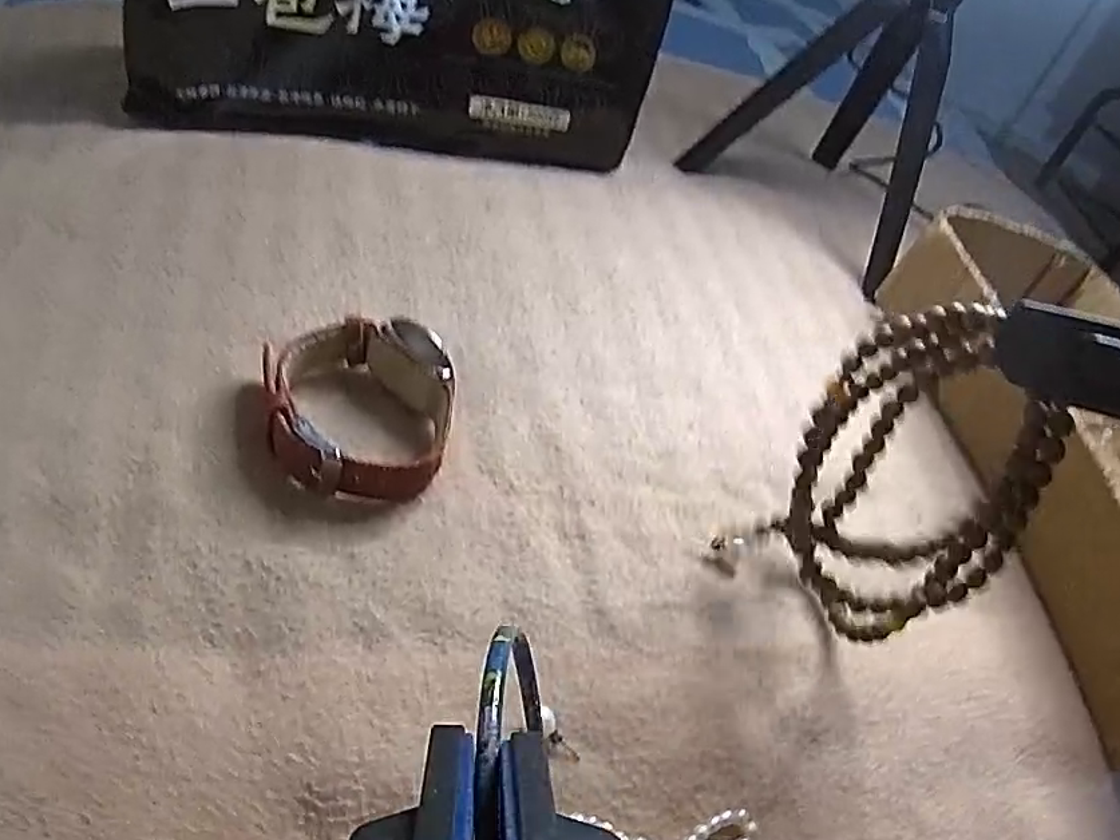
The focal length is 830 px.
If my eyes are on the red-strapped watch at (398, 355) and I'm where the camera is, should I glance left or right to spot the tripod at (911, 16)?
=> Right.
Would choosing the tripod at (911, 16) be an error if the request was for whichever of the tripod at (911, 16) and the red-strapped watch at (398, 355) is further right in the image?
=> No.
If objects were handed over in order from the top of the image to the bottom, which of the tripod at (911, 16) or the red-strapped watch at (398, 355) would be handed over last?
=> The red-strapped watch.
